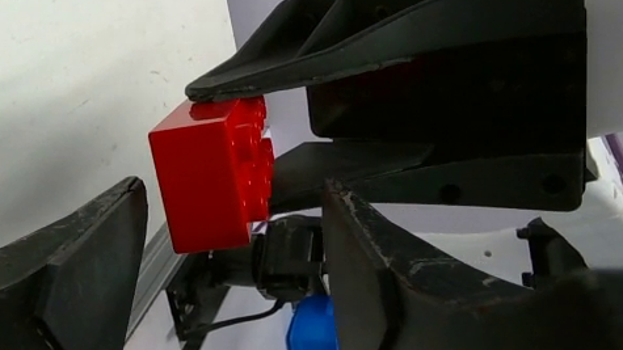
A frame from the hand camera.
For alignment with the red lego at (213, 159), what lateral step should the arm take? (in centimetres) Format: JSON Use signs: + is right. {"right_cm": -0.3}
